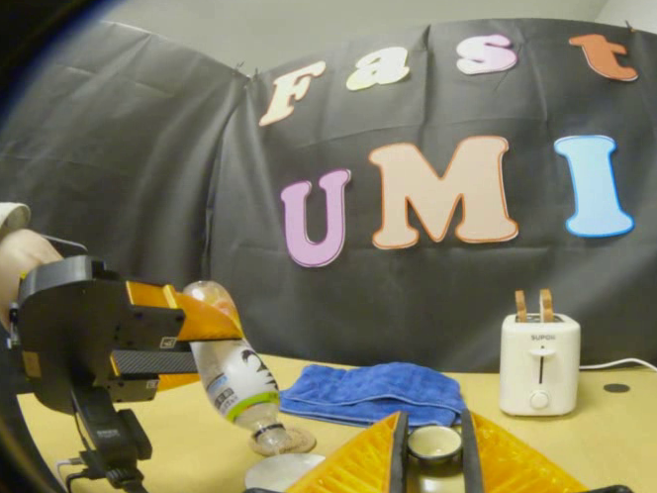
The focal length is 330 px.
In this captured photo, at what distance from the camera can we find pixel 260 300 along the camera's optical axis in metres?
1.085

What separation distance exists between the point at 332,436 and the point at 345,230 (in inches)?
26.07

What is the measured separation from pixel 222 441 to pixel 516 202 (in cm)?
81.5

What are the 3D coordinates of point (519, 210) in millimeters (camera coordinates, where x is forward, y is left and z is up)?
(655, -447, 112)

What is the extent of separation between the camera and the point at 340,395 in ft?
1.613

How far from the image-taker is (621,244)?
0.469 metres

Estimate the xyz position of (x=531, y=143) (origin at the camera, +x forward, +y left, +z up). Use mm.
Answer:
(662, -492, 329)

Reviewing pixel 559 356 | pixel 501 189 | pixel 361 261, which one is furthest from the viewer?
pixel 361 261

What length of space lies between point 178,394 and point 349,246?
2.074ft

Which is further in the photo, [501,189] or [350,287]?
[350,287]

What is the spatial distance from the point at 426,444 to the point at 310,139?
116.0 centimetres

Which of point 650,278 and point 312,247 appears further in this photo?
point 312,247

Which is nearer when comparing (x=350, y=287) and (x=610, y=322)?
(x=610, y=322)

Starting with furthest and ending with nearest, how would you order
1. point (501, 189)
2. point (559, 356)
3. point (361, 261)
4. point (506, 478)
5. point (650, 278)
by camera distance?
point (361, 261), point (501, 189), point (650, 278), point (559, 356), point (506, 478)

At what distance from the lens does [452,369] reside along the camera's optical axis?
2.279ft

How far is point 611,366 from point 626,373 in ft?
0.156

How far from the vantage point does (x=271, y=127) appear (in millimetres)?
1292

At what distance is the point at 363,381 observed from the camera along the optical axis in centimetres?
50.2

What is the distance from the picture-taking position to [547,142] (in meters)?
0.635

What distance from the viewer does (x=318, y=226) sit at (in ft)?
3.258

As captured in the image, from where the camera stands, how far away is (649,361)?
369 millimetres

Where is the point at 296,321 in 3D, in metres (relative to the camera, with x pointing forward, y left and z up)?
(0.983, 0.110, -0.260)

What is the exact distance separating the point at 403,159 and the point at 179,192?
0.902 m
